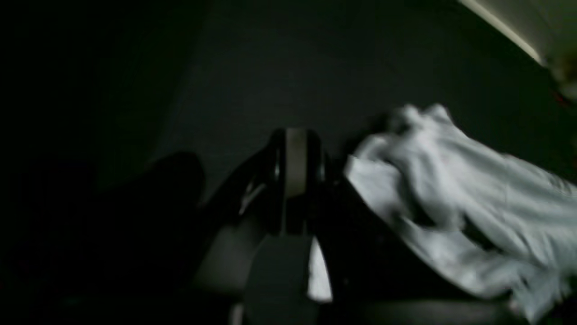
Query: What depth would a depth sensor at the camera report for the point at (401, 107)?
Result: Depth: 37.7 centimeters.
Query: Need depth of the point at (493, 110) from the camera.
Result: About 51.4 centimeters.
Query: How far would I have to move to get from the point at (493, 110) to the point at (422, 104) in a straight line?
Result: About 23.8 centimeters apart.
